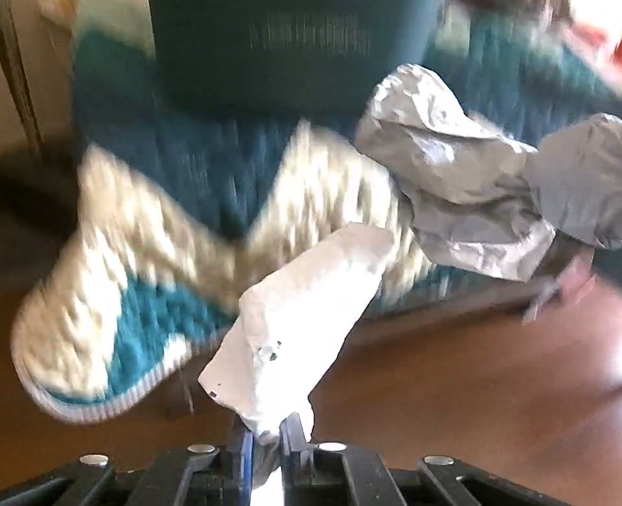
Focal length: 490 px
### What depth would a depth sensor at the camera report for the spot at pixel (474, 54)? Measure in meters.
0.475 m.

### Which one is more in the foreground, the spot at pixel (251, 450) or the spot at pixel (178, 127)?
The spot at pixel (251, 450).

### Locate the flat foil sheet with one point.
(303, 323)

